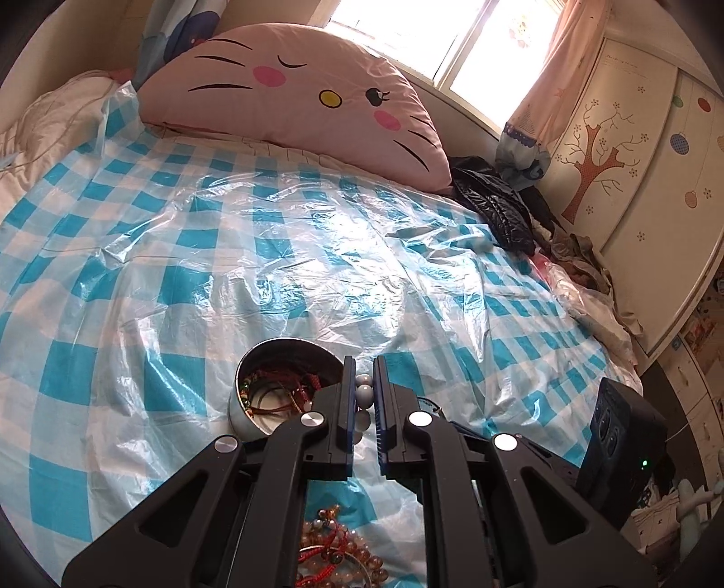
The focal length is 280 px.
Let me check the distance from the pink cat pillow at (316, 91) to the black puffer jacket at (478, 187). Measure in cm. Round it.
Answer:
70 centimeters
